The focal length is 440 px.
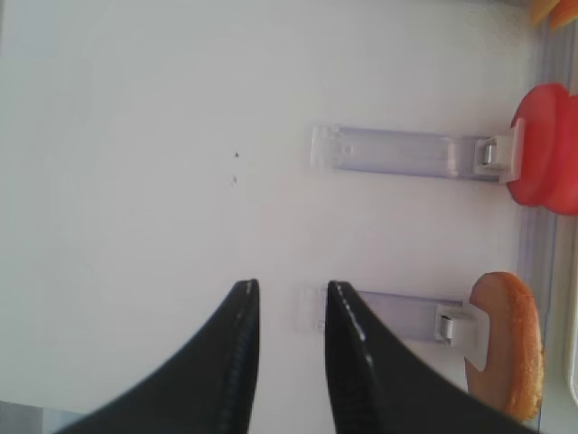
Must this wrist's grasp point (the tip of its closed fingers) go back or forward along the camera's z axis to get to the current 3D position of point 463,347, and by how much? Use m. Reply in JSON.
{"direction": "forward", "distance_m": 0.185}

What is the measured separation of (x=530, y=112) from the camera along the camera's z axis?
295mm

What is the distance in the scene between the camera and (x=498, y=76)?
347 mm

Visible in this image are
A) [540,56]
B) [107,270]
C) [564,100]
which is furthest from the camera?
[107,270]

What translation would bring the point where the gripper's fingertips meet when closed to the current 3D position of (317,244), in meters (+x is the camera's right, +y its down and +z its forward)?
(0.021, 0.010, 0.237)

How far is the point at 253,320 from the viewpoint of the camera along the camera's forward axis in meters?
0.100

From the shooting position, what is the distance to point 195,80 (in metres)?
0.368

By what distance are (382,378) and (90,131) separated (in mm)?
365

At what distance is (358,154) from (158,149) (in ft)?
0.546

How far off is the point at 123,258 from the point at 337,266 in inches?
7.05

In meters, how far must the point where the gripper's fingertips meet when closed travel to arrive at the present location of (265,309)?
0.249

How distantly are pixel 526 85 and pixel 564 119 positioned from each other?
0.091m

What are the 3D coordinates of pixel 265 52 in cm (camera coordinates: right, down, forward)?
(-2.0, -11.8, 36.2)

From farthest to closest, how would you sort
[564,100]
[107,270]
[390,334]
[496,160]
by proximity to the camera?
1. [107,270]
2. [496,160]
3. [564,100]
4. [390,334]

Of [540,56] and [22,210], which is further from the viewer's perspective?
[22,210]

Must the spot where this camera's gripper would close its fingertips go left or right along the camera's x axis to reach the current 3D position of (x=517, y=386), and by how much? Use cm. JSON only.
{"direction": "right", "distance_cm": 12.6}

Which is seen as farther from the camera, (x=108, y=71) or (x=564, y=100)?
(x=108, y=71)

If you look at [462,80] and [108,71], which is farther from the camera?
[108,71]

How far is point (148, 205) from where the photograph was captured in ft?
1.219

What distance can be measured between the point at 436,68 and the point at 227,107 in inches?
6.70

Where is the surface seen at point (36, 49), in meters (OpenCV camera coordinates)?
(-0.216, -0.126, 0.380)

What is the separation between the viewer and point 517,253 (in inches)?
13.51

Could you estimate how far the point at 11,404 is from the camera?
0.382m

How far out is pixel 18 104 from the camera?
38.3cm

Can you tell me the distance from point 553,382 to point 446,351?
83 millimetres

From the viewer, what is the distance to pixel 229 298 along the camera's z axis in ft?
0.343

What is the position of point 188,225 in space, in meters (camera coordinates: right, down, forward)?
(-0.085, 0.024, 0.368)
